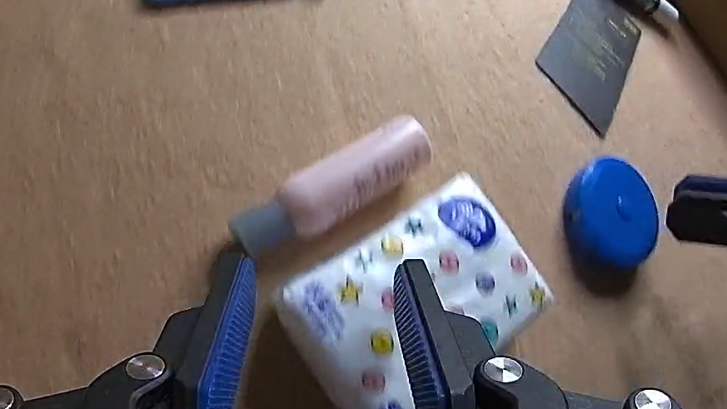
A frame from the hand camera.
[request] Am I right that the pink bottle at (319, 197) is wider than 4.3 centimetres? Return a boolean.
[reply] false
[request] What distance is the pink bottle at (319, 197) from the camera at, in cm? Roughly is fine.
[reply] 16 centimetres
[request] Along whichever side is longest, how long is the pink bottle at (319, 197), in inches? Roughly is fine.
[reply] 3 inches
